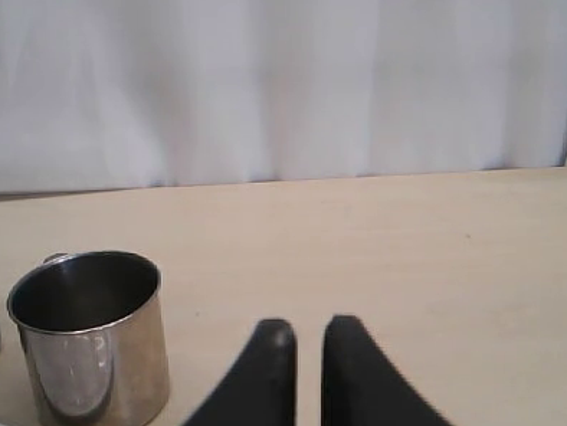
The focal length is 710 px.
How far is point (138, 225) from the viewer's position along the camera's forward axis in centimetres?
64.9

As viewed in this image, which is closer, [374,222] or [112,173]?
[374,222]

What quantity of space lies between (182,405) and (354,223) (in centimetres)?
26.5

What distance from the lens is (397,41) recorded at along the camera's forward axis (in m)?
0.669

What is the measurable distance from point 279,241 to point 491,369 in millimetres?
222

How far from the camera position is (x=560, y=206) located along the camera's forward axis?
2.185 ft

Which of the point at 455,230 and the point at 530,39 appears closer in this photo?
the point at 455,230

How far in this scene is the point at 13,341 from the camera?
49.5 cm

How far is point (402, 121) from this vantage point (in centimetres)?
70.9

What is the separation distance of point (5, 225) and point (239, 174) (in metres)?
0.227

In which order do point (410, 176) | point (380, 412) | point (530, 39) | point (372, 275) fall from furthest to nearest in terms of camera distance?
1. point (410, 176)
2. point (530, 39)
3. point (372, 275)
4. point (380, 412)

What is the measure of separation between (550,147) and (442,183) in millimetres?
124

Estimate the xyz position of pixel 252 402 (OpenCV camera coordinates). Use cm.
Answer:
(-0.4, 2.3, 8.6)

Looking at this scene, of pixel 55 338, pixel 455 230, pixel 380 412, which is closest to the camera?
pixel 380 412

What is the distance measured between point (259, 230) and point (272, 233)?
0.044 feet

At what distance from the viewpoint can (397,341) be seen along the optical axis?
48.3 cm

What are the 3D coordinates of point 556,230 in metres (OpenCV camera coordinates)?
(0.238, 0.016, 0.623)

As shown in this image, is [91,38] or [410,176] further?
[410,176]

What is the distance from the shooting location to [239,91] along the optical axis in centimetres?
68.2

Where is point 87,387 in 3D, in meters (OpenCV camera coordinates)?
(-0.106, 0.095, 0.386)

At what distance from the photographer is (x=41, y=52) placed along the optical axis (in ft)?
2.152

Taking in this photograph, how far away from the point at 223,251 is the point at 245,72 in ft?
0.597

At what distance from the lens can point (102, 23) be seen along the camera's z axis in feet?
2.120
